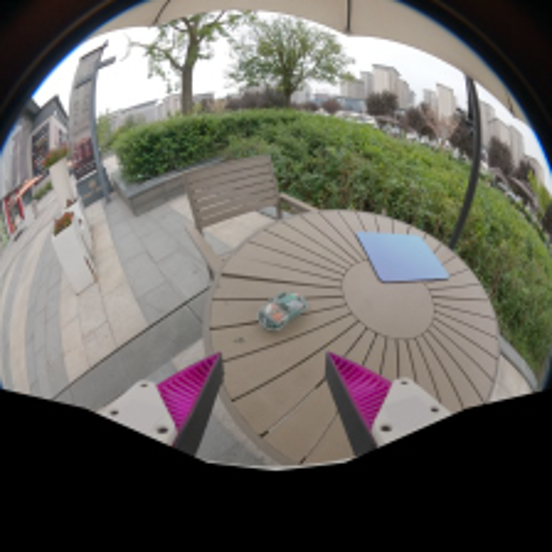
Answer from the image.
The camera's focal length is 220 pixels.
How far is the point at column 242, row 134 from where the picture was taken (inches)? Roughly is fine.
123 in.
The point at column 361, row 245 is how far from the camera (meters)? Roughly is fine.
0.58 m.
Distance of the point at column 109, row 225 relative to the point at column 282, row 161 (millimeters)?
2562 mm.
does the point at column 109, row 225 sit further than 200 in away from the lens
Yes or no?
No.
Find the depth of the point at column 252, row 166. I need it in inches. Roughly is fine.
40 in.
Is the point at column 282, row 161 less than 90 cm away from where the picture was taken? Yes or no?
No.
